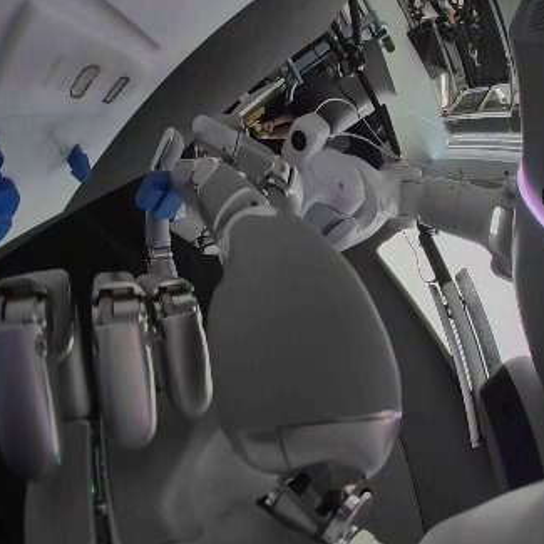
The distance between the lens and the point at (46, 168) is 11.4 centimetres.
In this image, the depth of the point at (189, 7) is roughly 10.3 centimetres.
Of the point at (151, 106) and the point at (308, 89), the one in front from the camera's view is the point at (151, 106).
In camera coordinates, the point at (189, 54) has a depth of 18.1 centimetres.
The point at (308, 89) and the point at (46, 168) sit about 176.8 centimetres from each other.
From the viewpoint of this photo, the point at (153, 72) is 14.5 centimetres away.
The distance between the lens and the point at (307, 66) is 120.4 centimetres.
